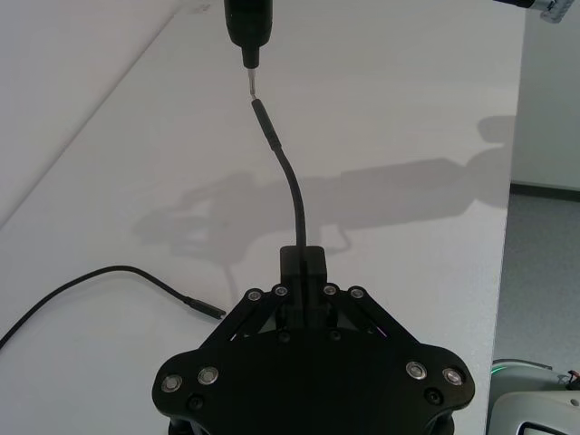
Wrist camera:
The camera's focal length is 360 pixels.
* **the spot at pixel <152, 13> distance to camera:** 0.572 metres
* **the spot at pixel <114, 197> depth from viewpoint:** 0.373 metres
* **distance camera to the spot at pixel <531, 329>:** 1.051 metres
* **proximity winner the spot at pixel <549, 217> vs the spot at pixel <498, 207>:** The spot at pixel <498, 207>
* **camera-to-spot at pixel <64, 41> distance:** 0.461 metres
